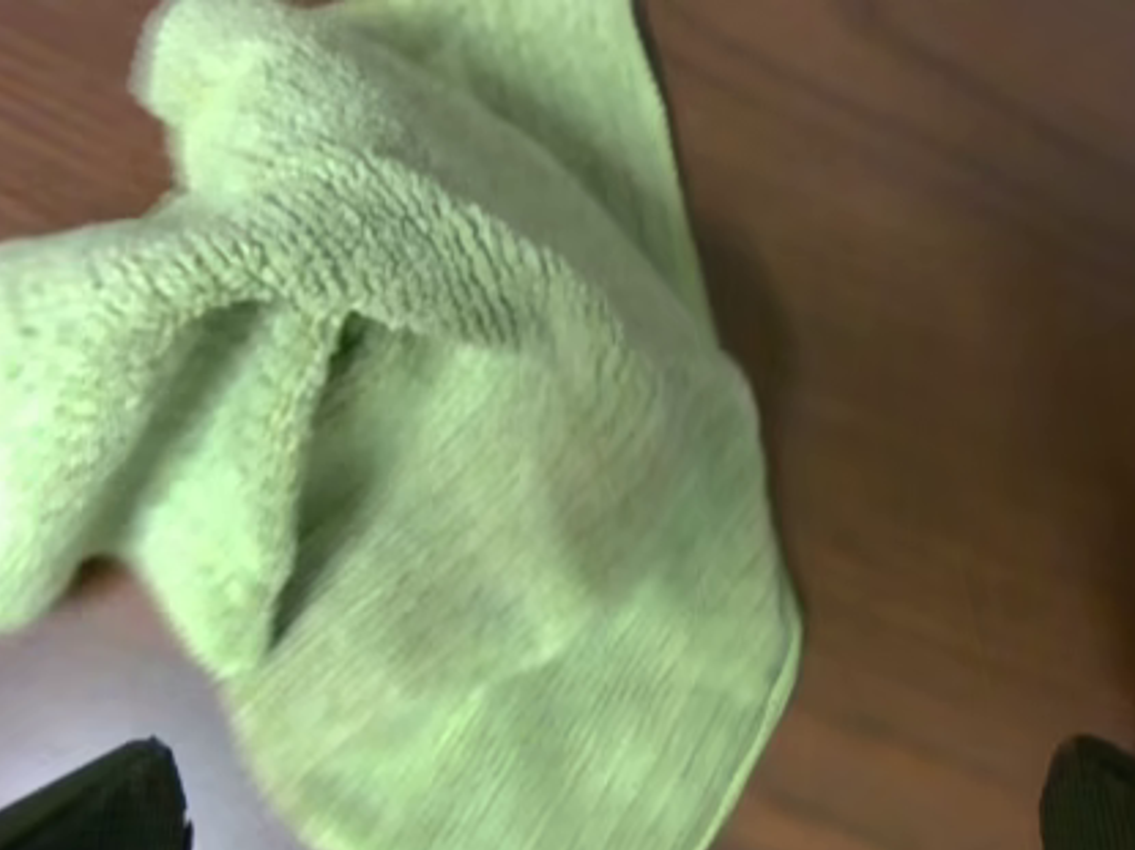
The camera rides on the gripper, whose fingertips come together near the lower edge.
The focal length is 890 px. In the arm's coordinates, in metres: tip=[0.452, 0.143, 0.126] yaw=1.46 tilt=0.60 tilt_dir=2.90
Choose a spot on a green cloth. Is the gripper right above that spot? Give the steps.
Green cloth: pixel (348, 392)
Spot straight below the gripper: (556, 713)
Gap right in the image ≈ -0.052 m
Gap up in the image ≈ 0.078 m
Image right, in the arm's axes = (cos(yaw), sin(yaw)) = (cos(1.46), sin(1.46)) = (0.111, 0.994)
Image up, in the arm's axes = (-sin(yaw), cos(yaw)) = (-0.994, 0.111)
Move = gap right × image right + gap up × image up = -0.052 × (0.111, 0.994) + 0.078 × (-0.994, 0.111) = (-0.083, -0.043) m
New position = tip + move = (0.452, 0.143) + (-0.083, -0.043) = (0.369, 0.100) m
Length of the move = √((-0.083)² + (-0.043)²) = 0.093 m
Lined up (within 0.02 m)? 0.093 ≥ 0.02, so no
